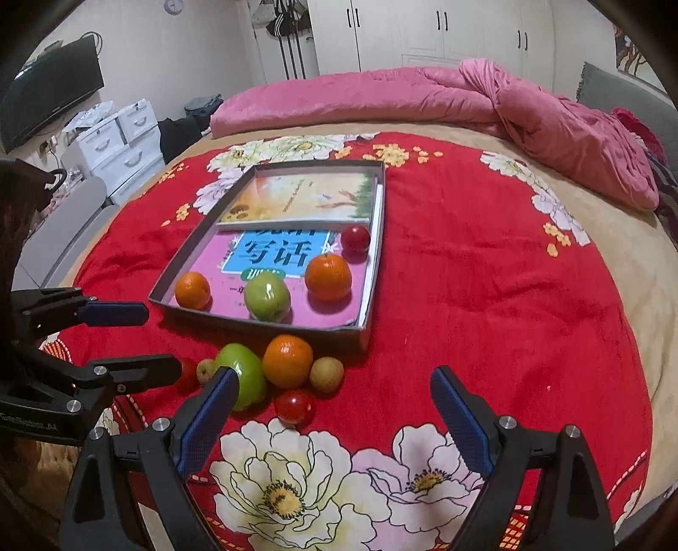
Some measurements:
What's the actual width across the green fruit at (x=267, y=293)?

About 3.8cm across.

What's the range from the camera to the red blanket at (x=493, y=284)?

Roughly 22.5cm.

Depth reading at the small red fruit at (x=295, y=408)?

17.1cm from the camera.

